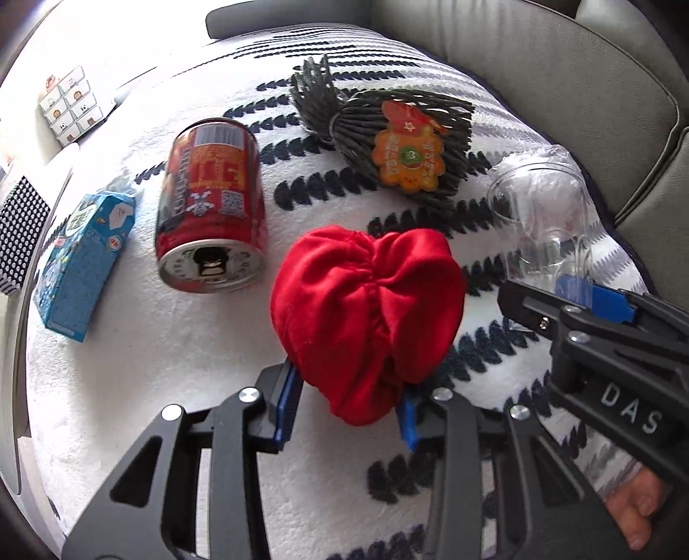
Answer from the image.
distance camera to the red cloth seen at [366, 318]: 77 mm.
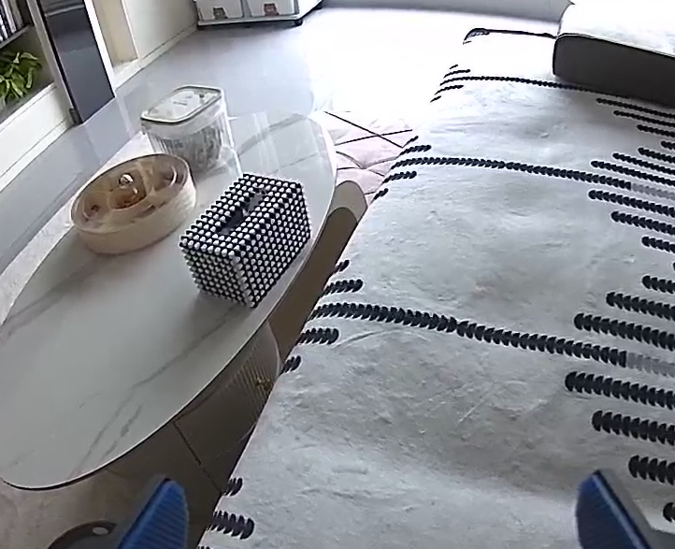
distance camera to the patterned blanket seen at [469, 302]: 752 mm.
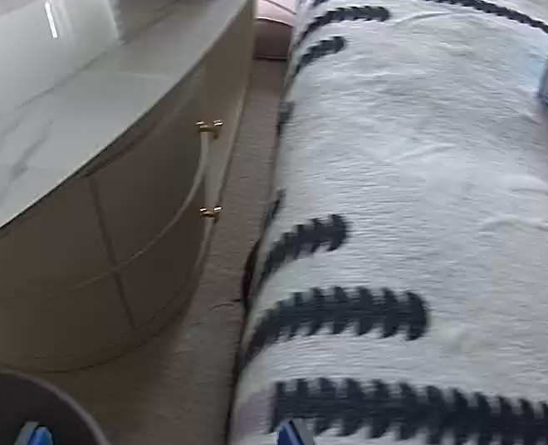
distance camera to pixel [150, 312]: 610 mm.
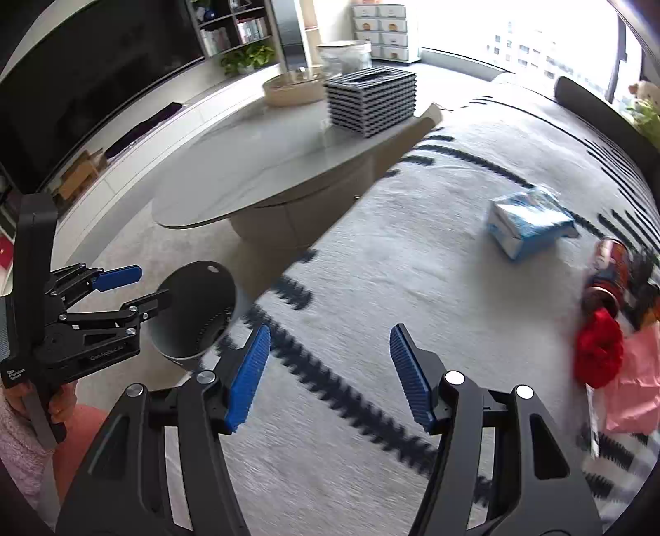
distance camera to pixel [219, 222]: 965 mm.
